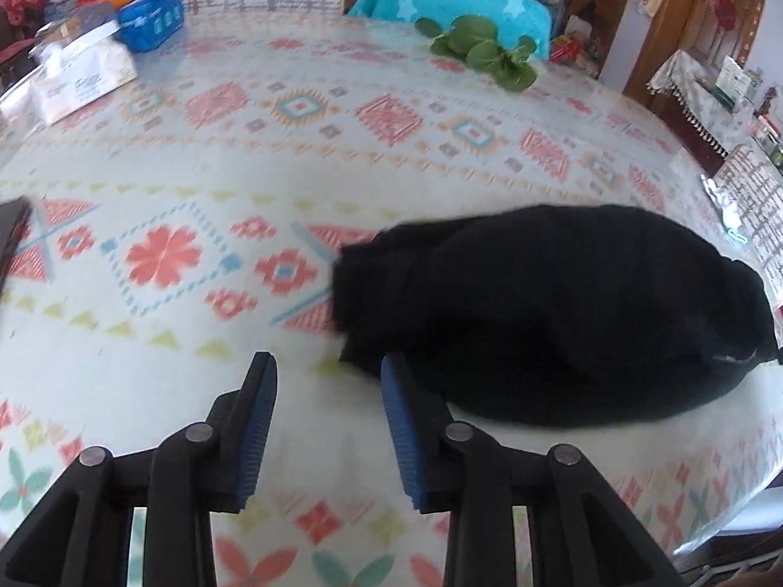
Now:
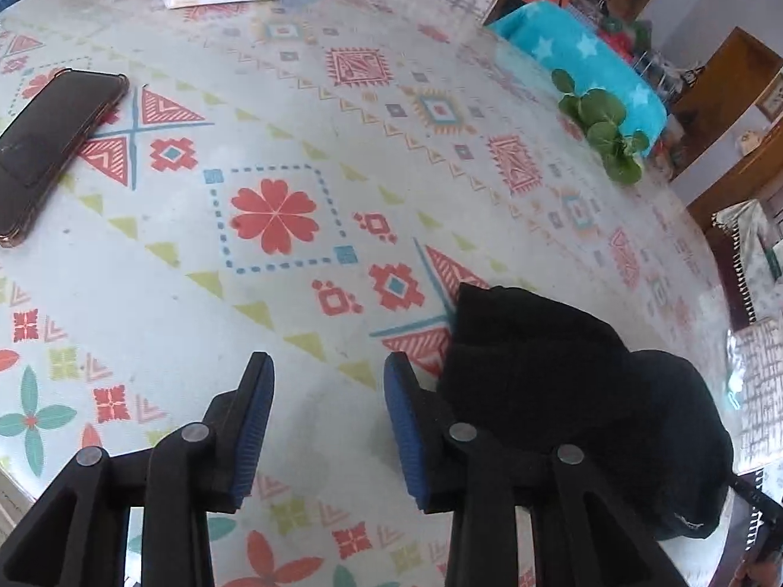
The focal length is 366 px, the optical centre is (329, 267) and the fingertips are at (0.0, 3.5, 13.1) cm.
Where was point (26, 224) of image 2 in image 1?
out of view
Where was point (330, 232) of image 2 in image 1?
[213, 250]
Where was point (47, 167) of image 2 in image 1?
out of view
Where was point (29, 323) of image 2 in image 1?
[3, 414]
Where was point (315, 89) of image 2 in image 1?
[179, 141]
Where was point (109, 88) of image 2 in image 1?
[15, 212]
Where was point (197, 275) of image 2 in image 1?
[112, 329]
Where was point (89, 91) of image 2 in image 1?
[2, 220]
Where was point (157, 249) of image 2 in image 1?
[79, 320]
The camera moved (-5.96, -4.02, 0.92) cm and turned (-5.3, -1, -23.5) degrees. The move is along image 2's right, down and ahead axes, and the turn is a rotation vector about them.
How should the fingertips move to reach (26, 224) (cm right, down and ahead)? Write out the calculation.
Match in image 1: out of view, so can't triangulate
Depth: about 16.2 cm
Right of the camera: about -18.2 cm
Down from the camera: about -2.5 cm
Offset = (right, down, depth) - fingertips = (-18.2, -2.5, 16.2) - (0.0, 3.5, 13.1) = (-18.2, -6.0, 3.1) cm
Between the fingers? no
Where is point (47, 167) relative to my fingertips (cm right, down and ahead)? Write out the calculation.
Match in image 1: out of view, so can't triangulate
Depth: about 17.8 cm
Right of the camera: about -18.2 cm
Down from the camera: about -6.5 cm
Offset = (right, down, depth) - fingertips = (-18.2, -6.5, 17.8) - (0.0, 3.5, 13.1) = (-18.2, -10.0, 4.7) cm
Between the fingers? no
